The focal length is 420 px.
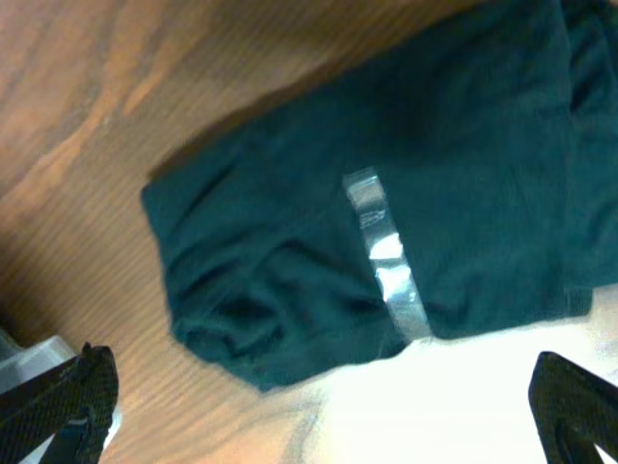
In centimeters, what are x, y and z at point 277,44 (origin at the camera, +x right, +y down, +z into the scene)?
(-1.4, -8.3, 18.5)

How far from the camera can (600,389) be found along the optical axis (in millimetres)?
73

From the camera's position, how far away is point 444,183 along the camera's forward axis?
0.151m

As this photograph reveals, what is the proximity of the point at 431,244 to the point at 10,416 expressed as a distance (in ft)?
0.436

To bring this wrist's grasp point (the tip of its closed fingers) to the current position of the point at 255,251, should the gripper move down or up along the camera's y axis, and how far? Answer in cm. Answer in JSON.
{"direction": "up", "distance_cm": 2.6}

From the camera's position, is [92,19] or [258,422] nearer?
[92,19]

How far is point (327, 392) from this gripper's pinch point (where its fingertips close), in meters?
0.139

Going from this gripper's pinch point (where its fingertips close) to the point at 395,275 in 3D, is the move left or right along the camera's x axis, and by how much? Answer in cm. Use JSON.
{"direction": "right", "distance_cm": 3.1}

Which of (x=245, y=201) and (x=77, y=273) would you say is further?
(x=77, y=273)

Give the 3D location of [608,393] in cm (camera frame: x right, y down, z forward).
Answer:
(5.3, 2.8, 7.1)

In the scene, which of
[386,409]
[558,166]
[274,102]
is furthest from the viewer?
[386,409]

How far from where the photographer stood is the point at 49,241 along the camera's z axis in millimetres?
232

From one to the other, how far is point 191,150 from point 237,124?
0.088ft

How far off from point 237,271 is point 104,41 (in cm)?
12.7

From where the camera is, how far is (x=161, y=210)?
0.195 metres

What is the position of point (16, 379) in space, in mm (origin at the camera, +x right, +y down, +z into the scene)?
(-151, 76, 220)

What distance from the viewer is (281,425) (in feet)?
0.769

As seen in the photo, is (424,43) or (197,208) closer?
(424,43)

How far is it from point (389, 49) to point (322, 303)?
0.104 metres

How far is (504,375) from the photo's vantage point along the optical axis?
0.667 ft

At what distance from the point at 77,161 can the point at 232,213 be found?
0.323 ft

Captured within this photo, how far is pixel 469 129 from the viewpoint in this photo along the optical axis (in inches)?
5.72

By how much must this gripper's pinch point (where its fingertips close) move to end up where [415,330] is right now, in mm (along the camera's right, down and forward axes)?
(41, 6, 76)

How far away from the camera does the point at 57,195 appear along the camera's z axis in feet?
0.735

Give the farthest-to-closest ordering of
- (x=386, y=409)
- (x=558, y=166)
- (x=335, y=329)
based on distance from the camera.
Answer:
(x=386, y=409) > (x=335, y=329) > (x=558, y=166)

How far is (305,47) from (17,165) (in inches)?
6.48

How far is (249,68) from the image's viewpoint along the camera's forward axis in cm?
19.0
